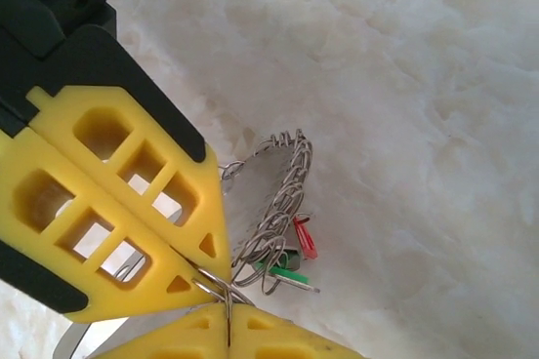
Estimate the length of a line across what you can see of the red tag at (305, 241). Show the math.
True size ≈ 2.2 cm
Edges: (301, 220), (310, 259)
Apparent size = sqrt((310 - 301)^2 + (259 - 220)^2) = 40 px
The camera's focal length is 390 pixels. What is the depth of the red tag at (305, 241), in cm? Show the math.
Distance from the camera = focal length * true size / apparent size = 390 * 2.2 / 40 = 21.5 cm
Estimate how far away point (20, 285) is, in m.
0.077
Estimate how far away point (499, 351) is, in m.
0.180
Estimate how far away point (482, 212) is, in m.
0.202
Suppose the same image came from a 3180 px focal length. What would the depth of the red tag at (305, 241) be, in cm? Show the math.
Distance from the camera = focal length * true size / apparent size = 3180 * 2.2 / 40 = 174.9 cm
